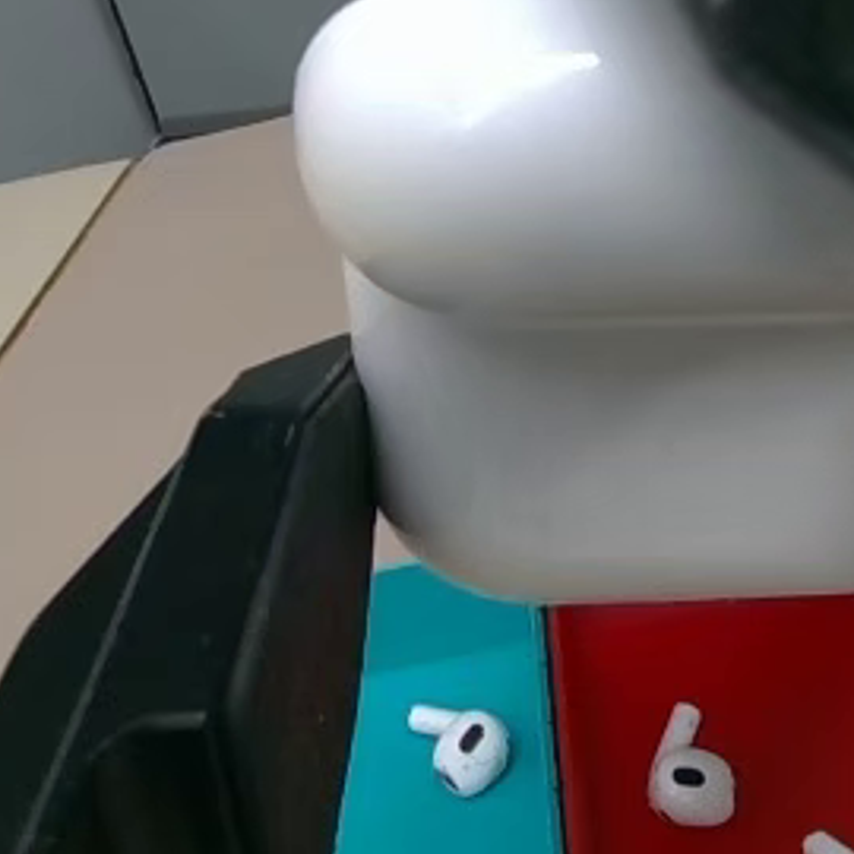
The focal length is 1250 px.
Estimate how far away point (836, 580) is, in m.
0.091
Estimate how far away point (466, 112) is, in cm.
6.7
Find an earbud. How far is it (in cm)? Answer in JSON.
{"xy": [687, 779], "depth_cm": 25.4}
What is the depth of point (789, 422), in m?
0.086
